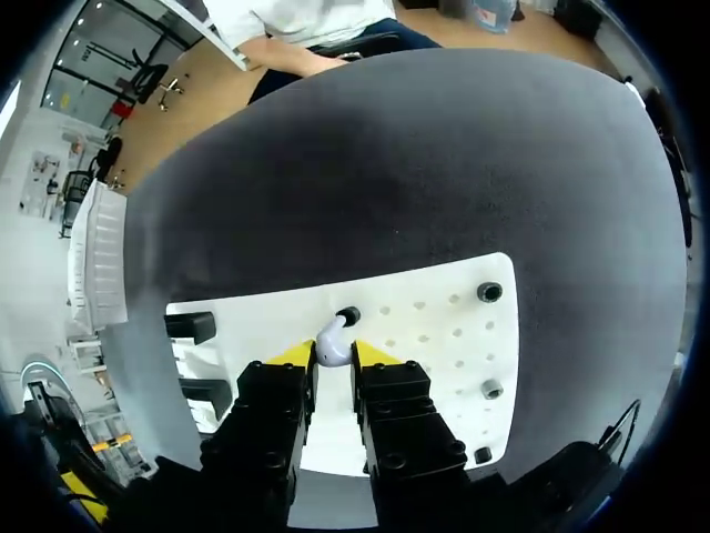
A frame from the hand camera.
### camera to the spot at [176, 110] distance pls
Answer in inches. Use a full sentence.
The z-distance from the camera to the spot at [176, 110] is 60.2 inches.

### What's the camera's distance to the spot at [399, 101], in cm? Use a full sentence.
The depth of the spot at [399, 101] is 14.0 centimetres.

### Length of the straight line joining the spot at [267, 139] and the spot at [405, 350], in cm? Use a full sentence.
The direct distance between the spot at [267, 139] and the spot at [405, 350] works out to 18.8 centimetres.

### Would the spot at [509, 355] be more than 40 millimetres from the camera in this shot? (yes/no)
yes

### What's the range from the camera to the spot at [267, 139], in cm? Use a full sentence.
The z-distance from the camera to the spot at [267, 139] is 17.3 centimetres.

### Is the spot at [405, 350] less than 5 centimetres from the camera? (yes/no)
no

